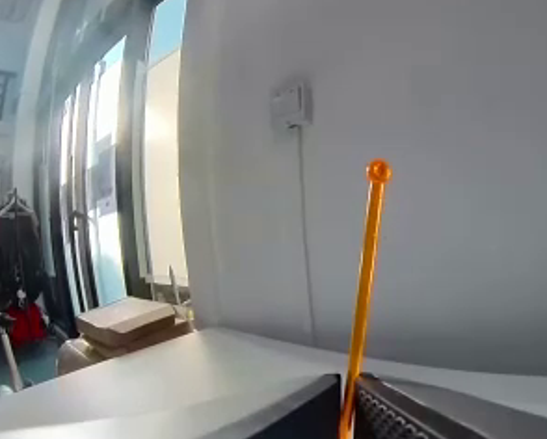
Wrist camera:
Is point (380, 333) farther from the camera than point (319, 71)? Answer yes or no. No
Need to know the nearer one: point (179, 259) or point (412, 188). Point (412, 188)
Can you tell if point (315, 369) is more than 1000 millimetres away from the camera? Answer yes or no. No
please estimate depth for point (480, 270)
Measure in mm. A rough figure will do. Approximately 377 millimetres
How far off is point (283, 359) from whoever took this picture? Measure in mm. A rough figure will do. Approximately 498 millimetres
